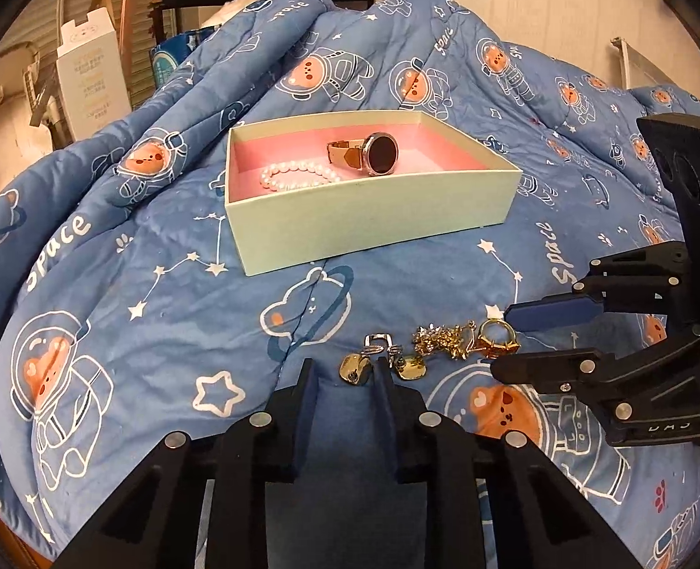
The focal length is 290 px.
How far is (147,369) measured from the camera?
0.343ft

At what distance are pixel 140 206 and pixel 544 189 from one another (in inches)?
16.09

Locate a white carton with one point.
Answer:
[92,81]

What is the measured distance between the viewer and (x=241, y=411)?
102mm

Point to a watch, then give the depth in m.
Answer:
[376, 154], 0.225 m

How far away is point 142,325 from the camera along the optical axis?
0.12m

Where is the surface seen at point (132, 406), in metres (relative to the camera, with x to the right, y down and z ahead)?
(-0.096, 0.053, 0.090)

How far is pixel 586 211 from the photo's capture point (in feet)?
0.77

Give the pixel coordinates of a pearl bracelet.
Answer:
(297, 177)

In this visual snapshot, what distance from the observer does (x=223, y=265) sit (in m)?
0.16

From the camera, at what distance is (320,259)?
0.17 metres

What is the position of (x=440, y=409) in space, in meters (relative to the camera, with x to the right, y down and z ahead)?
(0.037, 0.051, 0.105)

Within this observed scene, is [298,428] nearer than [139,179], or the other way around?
[298,428]

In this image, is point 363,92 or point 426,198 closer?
point 426,198

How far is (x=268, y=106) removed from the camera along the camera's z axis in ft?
0.85

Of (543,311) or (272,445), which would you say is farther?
(543,311)

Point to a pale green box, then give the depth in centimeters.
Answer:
(371,216), 15.7 centimeters

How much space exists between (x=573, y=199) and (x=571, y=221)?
0.209 feet

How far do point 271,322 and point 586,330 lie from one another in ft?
0.62

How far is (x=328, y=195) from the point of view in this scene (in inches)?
5.43

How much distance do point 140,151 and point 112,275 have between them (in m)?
0.13

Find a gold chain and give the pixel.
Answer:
[441,342]

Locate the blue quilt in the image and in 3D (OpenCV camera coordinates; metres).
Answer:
(161, 305), at (-0.102, 0.011, 0.131)
